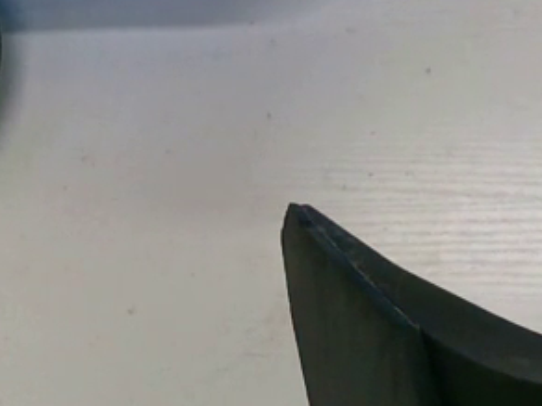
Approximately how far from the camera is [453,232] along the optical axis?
38.1cm

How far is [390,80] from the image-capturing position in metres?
0.40

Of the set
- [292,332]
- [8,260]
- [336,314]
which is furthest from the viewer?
[8,260]

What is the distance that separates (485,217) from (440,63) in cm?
8.4

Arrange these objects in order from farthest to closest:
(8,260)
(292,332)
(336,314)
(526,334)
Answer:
1. (8,260)
2. (292,332)
3. (336,314)
4. (526,334)

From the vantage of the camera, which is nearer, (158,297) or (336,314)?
(336,314)

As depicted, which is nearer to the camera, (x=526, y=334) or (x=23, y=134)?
(x=526, y=334)

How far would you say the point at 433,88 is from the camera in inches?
15.75

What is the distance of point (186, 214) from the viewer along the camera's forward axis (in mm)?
403

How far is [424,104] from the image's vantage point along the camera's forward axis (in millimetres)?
398

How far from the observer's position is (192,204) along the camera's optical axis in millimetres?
404

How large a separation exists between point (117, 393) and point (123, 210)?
0.10 metres

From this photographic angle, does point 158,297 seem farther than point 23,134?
No

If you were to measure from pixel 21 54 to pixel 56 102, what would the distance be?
4.4cm

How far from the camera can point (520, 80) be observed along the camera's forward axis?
1.294 ft

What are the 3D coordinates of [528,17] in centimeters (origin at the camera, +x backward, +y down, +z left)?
(-40.2, -9.8, -13.3)

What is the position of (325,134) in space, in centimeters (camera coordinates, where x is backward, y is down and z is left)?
(-40.2, -3.7, -2.8)

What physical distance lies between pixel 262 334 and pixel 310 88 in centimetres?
13.5

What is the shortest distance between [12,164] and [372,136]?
210 mm

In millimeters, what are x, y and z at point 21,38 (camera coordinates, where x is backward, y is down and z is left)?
(-444, -105, 158)

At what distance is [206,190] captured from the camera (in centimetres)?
40.5

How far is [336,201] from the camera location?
39.3cm

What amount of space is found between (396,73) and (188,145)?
11.9cm
